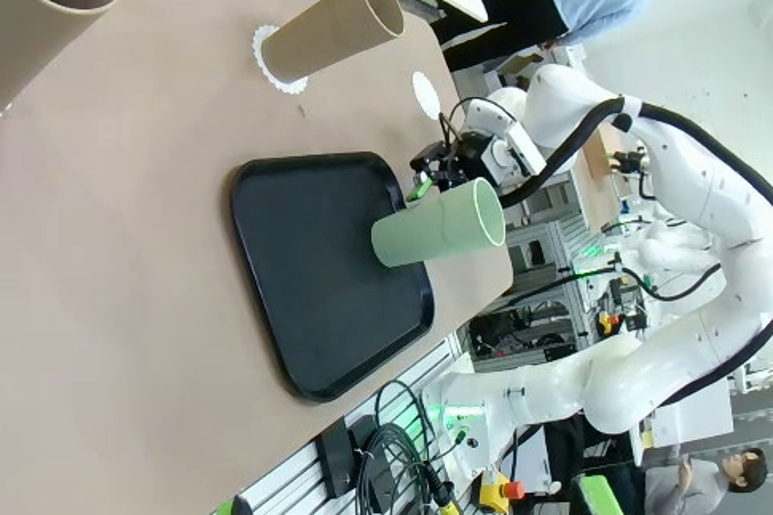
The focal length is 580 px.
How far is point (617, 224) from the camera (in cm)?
276.9
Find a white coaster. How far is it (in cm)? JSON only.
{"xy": [294, 88], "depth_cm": 67.3}
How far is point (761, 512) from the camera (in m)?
3.502
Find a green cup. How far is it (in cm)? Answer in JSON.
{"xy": [461, 220], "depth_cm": 67.8}
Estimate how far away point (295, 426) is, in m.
0.572
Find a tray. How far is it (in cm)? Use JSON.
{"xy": [340, 311], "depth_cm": 66.6}
